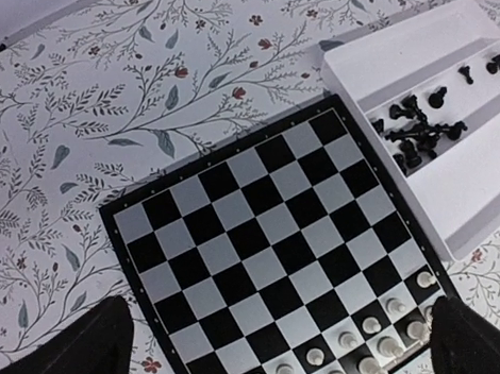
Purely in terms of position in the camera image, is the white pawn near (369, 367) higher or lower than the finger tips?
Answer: The white pawn near (369, 367) is lower in the camera image.
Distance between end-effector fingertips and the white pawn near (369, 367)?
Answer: My estimate: 260 mm.
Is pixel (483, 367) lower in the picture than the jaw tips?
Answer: Yes.
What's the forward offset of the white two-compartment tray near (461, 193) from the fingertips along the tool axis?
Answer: Roughly 250 mm.
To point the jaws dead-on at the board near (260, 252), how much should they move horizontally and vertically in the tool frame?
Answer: To center the board near (260, 252) on the tool axis, the gripper moves 20 mm to the left and 150 mm down.
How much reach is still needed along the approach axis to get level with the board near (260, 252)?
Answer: 187 mm more.
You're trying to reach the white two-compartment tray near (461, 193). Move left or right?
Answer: Right for the white two-compartment tray near (461, 193).
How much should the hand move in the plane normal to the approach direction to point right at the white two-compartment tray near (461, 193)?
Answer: Shift 204 mm to the right and 131 mm down.
